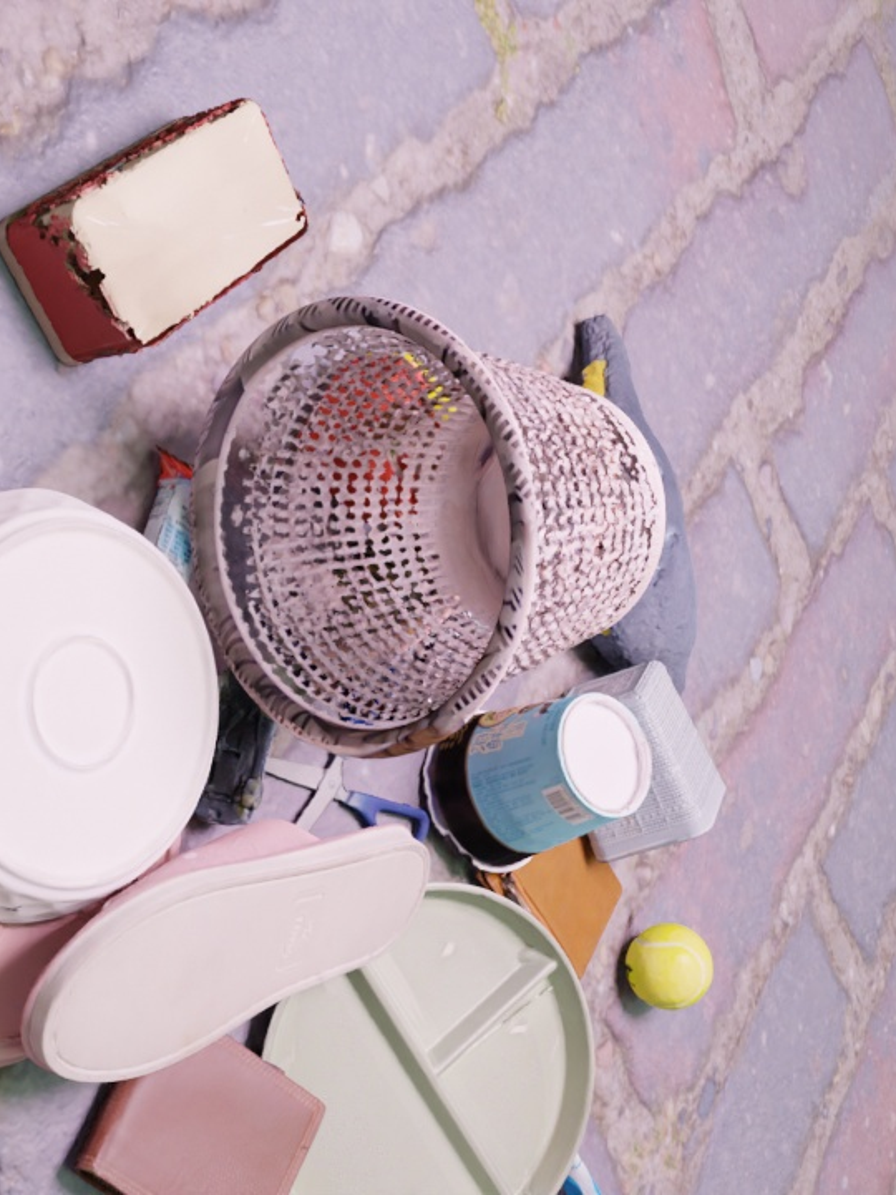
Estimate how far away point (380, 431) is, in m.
0.893
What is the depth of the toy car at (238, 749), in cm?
84.8
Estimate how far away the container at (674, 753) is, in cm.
109.4
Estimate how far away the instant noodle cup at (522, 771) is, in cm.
98.0
